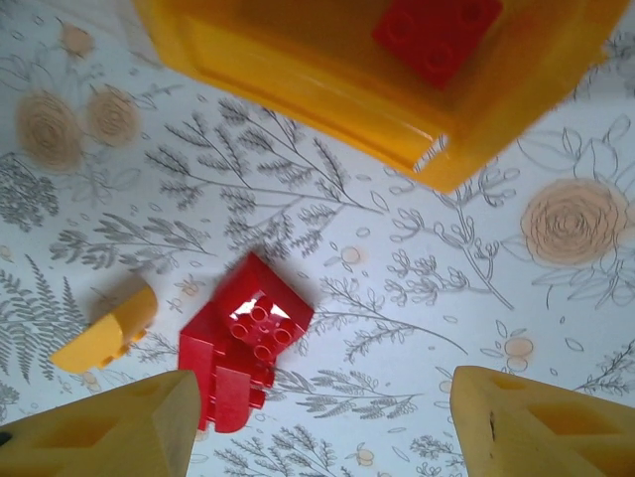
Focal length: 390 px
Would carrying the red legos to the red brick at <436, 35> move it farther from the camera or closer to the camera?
Closer
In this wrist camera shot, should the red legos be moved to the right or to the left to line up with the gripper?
Right
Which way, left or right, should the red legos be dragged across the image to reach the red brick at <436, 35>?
Right
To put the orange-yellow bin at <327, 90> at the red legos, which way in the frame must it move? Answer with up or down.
Down
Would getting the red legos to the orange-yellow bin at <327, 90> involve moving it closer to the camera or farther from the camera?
Closer
